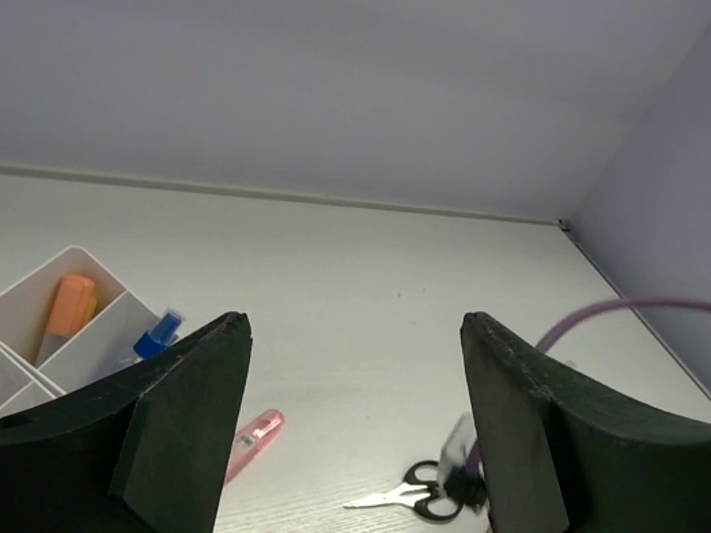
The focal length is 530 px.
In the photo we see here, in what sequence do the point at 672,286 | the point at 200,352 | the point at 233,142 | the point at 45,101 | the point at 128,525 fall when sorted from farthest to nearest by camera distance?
1. the point at 672,286
2. the point at 233,142
3. the point at 45,101
4. the point at 200,352
5. the point at 128,525

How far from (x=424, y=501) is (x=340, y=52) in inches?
21.70

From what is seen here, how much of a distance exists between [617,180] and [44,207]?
3.083 feet

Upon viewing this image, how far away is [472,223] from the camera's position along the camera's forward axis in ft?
3.034

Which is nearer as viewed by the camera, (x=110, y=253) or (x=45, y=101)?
(x=110, y=253)

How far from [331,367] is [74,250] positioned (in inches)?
11.14

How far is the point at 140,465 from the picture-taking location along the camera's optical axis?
84 millimetres

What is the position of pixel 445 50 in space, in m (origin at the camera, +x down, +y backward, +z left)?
(-0.306, -0.746, -0.127)

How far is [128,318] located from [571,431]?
409 mm

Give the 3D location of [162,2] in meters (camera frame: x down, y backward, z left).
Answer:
(-0.298, -0.601, 0.217)

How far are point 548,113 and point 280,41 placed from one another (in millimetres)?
469

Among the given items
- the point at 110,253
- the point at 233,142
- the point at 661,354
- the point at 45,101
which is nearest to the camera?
the point at 110,253

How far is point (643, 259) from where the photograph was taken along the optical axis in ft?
3.083

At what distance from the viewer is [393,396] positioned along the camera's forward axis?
57.5 centimetres

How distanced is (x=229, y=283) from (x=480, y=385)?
523 mm

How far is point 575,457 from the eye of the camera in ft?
0.218

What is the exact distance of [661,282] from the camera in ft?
2.972

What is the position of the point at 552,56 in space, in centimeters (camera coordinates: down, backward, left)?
(-32.4, -80.5, -30.5)

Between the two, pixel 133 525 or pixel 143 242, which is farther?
pixel 143 242

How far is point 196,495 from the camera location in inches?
4.30

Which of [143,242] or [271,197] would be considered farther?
[271,197]

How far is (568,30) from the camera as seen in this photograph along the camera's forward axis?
78.1cm

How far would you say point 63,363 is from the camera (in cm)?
37.0
